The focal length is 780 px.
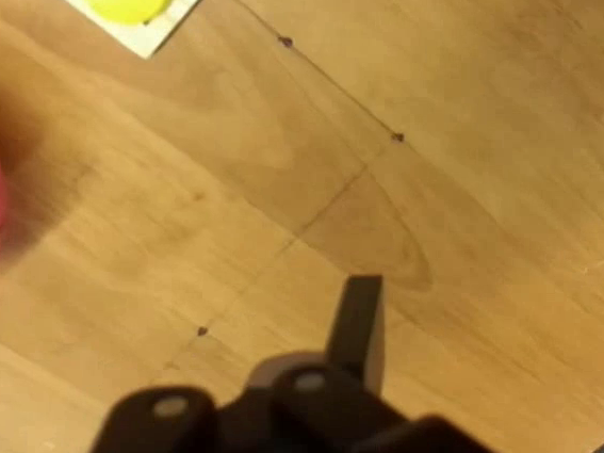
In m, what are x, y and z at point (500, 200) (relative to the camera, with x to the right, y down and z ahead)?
(0.100, -0.013, 0.388)

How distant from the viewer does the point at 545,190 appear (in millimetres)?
383

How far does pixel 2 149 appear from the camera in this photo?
398 millimetres

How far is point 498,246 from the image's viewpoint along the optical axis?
40.2 centimetres

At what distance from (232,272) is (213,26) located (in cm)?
13.1

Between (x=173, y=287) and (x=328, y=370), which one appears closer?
(x=328, y=370)

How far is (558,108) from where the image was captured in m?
0.361

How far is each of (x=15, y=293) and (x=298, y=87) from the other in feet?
0.616

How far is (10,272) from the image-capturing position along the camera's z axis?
0.433 m

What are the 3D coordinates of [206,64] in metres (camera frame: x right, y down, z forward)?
(-0.042, -0.074, 0.366)

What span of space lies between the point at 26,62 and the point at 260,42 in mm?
103

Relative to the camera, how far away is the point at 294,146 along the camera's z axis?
38.3 centimetres

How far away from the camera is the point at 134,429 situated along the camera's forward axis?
10.9 cm

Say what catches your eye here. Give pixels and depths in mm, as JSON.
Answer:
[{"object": "peg board", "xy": [162, 25], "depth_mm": 348}, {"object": "tabletop", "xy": [508, 75], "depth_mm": 354}]

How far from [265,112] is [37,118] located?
0.104m

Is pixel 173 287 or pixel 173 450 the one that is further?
pixel 173 287

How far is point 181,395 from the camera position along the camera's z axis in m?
0.114

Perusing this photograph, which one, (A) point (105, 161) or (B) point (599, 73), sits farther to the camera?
(A) point (105, 161)
